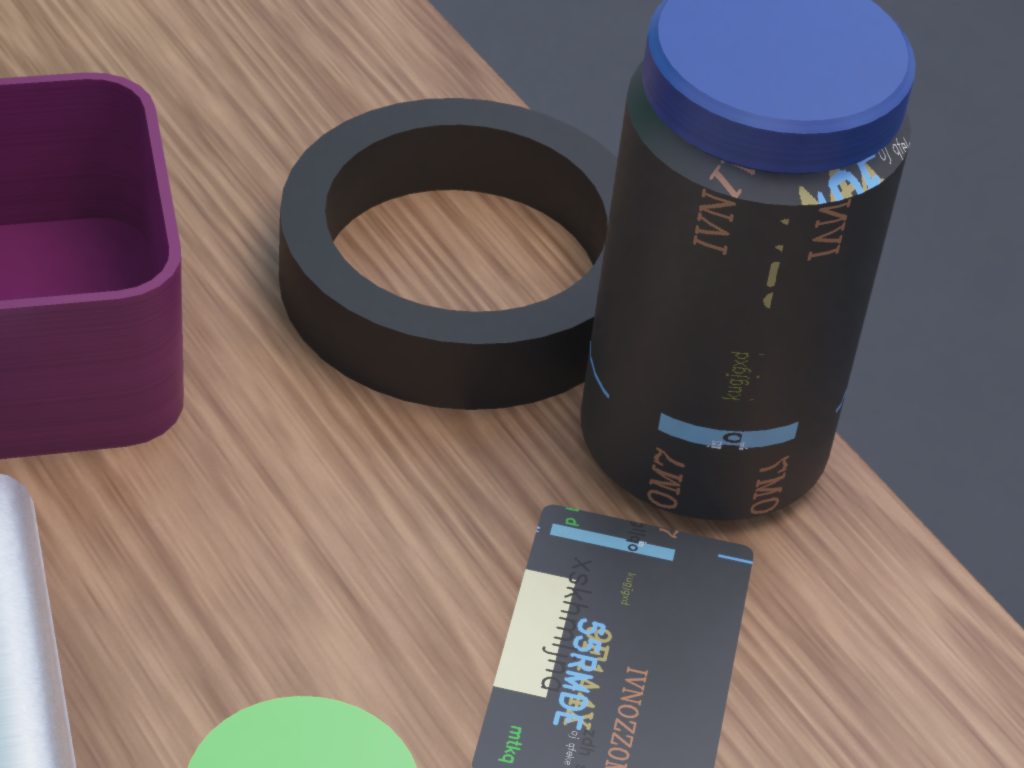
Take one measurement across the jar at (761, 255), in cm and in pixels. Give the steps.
True span: about 6.3 cm
Edge pixels: (607, 233), (875, 272)
Apparent span = sqrt((875 - 607)^2 + (272 - 233)^2) = 271 px
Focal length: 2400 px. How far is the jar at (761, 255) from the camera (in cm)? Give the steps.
Depth = focal length * true span / apparent span = 2400 * 6.3 / 271 = 55.8 cm
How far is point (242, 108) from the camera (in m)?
0.71
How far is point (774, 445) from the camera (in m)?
0.58
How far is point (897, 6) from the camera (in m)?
1.88
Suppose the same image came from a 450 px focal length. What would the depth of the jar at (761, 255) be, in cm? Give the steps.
Depth = focal length * true span / apparent span = 450 * 6.3 / 271 = 10.5 cm
